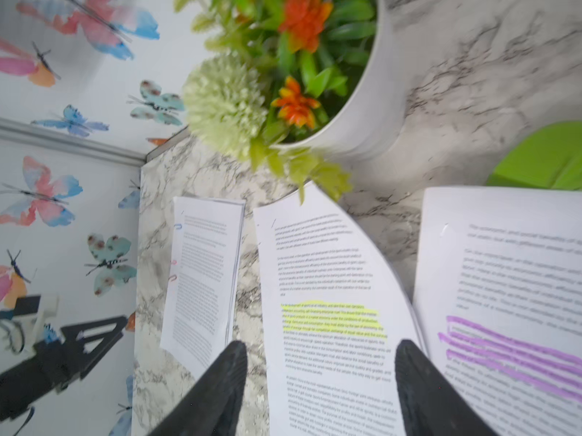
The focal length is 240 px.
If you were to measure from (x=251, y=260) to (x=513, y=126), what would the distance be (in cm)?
33.6

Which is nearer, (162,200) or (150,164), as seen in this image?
(162,200)

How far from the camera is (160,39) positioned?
0.367 m

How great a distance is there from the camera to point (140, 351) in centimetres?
62.4

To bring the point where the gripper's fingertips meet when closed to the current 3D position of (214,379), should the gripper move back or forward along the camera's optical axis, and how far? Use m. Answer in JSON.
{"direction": "back", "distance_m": 0.018}

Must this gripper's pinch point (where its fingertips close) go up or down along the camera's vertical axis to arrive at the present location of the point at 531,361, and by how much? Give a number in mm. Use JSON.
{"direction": "down", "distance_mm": 49}

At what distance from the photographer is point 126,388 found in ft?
2.264

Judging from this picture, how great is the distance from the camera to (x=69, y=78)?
0.453m

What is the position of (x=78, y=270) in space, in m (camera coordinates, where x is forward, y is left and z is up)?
(0.655, 0.519, -0.121)

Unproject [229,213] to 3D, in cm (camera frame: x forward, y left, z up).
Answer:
(42.5, 10.2, 0.7)

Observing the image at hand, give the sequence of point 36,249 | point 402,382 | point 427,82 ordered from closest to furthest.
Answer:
point 402,382 → point 427,82 → point 36,249

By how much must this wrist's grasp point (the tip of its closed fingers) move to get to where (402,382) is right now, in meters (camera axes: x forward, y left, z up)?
(-0.007, -0.032, -0.007)

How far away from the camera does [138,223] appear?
0.757 metres

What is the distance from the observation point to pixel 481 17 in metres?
0.200

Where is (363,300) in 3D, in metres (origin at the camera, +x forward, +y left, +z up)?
(0.253, -0.078, -0.082)

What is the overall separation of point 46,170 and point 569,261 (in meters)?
0.909

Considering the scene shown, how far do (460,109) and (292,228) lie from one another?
21.9 cm

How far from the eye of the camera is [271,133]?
179mm

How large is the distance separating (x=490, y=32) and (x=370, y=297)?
250 mm

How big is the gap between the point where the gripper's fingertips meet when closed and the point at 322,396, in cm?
23.5

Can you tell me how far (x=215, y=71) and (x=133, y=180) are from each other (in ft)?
2.362

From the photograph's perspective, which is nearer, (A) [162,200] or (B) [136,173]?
(A) [162,200]

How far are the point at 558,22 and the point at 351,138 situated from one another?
0.178m

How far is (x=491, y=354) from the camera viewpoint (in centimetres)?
17.9

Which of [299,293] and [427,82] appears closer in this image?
[427,82]

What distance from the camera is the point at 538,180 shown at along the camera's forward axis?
0.150 m

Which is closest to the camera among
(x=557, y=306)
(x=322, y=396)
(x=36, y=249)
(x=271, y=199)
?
(x=557, y=306)
